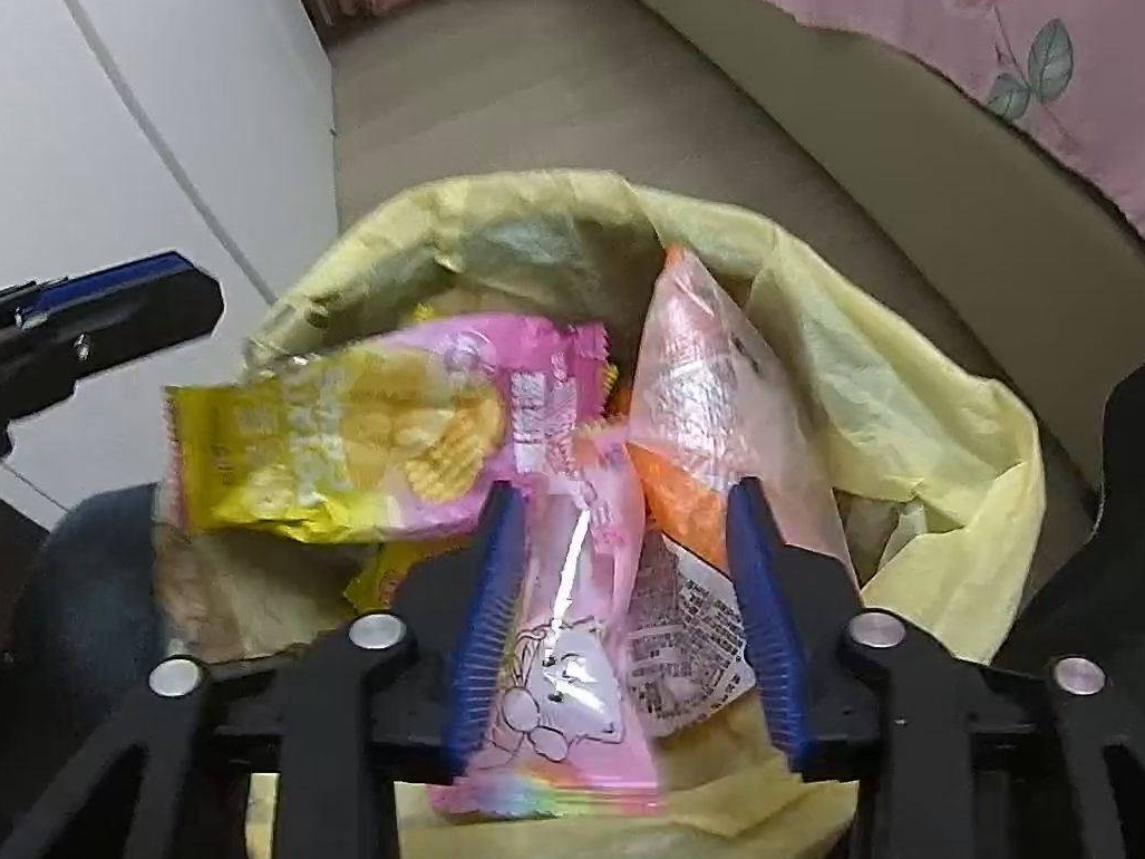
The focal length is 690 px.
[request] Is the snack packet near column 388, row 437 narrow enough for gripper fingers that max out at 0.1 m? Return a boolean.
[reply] True
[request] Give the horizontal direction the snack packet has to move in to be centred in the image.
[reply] right
